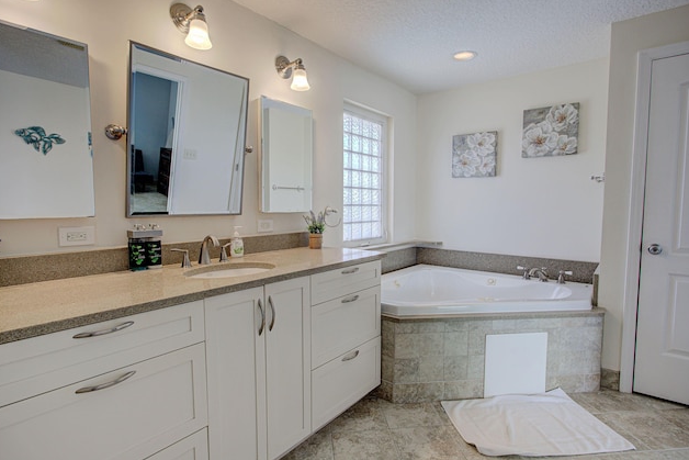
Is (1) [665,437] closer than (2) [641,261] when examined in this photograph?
Yes

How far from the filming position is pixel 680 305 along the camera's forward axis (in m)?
2.20

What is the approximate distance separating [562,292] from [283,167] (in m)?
2.36

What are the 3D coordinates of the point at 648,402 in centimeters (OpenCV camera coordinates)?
(194, 110, 226)

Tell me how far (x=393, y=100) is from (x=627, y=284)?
2.43 metres

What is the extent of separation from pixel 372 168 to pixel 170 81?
2.03 metres

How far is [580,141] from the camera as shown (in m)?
2.95

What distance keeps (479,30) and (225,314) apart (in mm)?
2366

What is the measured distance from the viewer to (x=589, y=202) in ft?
9.68

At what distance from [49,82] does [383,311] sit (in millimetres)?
2011

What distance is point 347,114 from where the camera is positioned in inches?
120

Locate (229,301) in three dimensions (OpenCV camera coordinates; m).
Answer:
(-0.45, 0.28, 1.37)

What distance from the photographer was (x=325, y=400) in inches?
73.2

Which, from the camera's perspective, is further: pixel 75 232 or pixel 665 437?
pixel 665 437

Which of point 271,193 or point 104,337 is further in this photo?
point 271,193

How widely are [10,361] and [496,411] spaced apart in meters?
2.30

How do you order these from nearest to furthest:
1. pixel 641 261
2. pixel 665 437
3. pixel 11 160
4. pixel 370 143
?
pixel 11 160 < pixel 665 437 < pixel 641 261 < pixel 370 143

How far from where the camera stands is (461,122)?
358 cm

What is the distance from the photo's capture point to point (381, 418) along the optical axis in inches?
82.5

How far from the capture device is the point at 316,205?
2675 millimetres

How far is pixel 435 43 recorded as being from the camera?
255 cm

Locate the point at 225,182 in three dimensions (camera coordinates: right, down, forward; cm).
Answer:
(-69, -27, 203)

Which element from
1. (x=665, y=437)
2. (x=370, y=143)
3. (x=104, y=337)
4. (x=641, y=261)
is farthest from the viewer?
(x=370, y=143)
